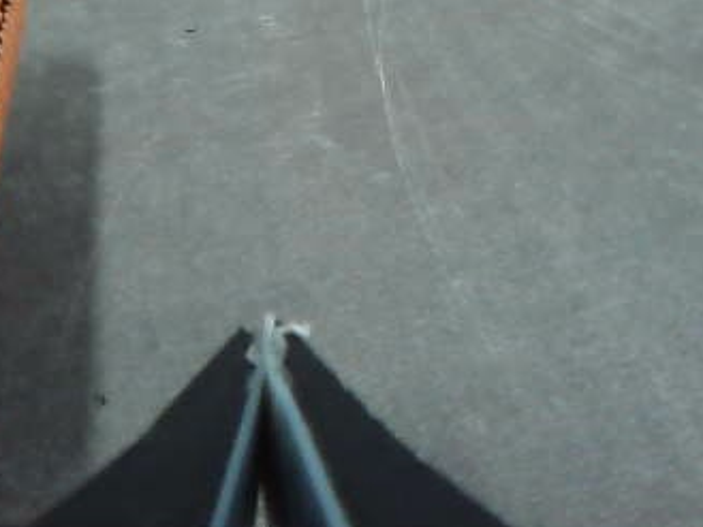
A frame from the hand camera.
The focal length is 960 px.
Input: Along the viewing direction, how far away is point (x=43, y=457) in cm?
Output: 27.1 centimeters
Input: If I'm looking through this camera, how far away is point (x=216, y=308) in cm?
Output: 31.5 centimeters
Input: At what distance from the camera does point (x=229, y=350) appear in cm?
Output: 11.8 centimeters
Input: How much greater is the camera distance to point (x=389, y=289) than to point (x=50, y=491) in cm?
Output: 5.7 centimeters
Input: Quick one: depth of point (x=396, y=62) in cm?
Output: 43.6 centimeters
